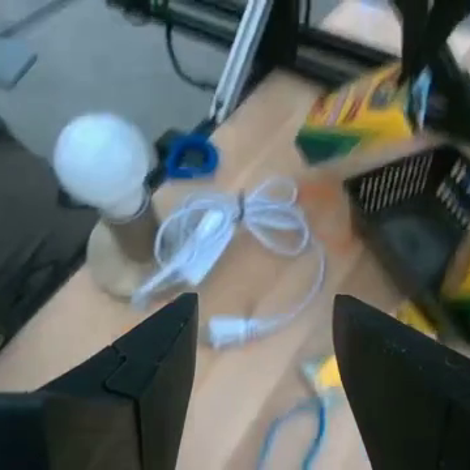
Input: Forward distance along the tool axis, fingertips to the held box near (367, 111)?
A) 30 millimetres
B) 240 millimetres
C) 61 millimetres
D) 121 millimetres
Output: B
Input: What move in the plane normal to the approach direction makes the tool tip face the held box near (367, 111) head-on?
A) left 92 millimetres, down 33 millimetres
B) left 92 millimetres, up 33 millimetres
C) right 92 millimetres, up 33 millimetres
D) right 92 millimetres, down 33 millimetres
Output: C
